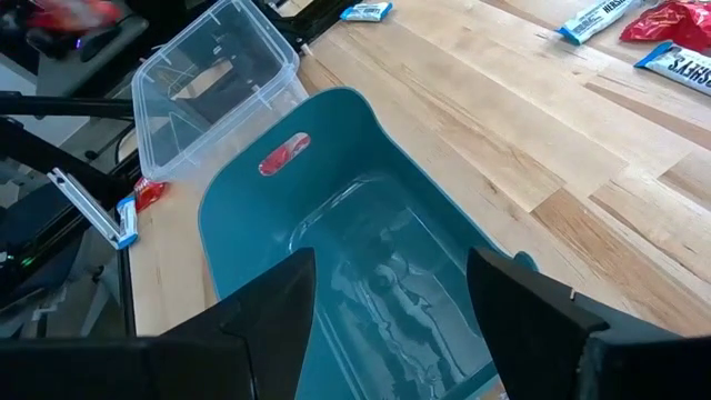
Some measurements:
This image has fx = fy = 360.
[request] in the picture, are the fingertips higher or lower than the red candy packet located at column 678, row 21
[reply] lower
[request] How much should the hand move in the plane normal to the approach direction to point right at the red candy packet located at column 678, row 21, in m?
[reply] right 0.283 m, then up 0.095 m
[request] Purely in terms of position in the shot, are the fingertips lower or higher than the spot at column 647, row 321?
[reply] higher
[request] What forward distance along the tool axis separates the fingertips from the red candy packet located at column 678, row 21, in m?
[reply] approx. 0.277 m
